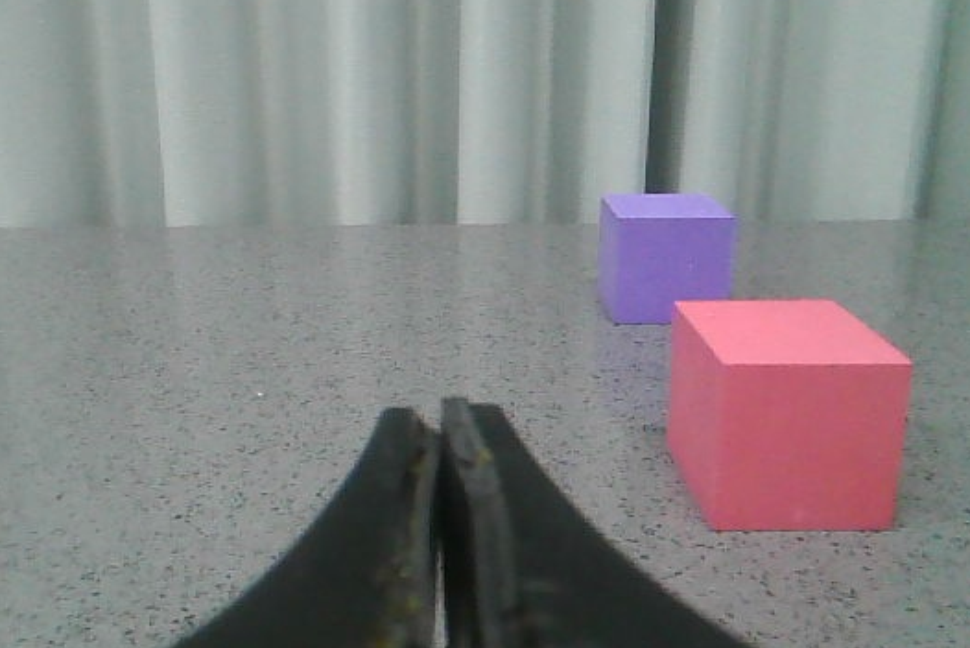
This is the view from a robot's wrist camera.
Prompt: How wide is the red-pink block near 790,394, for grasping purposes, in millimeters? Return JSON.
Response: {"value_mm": 82}

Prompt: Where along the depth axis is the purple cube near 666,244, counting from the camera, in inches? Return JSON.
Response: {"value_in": 18.9}

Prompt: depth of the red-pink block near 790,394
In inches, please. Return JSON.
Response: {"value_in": 11.5}

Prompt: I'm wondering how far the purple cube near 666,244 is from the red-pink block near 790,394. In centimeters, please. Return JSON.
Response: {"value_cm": 19.7}

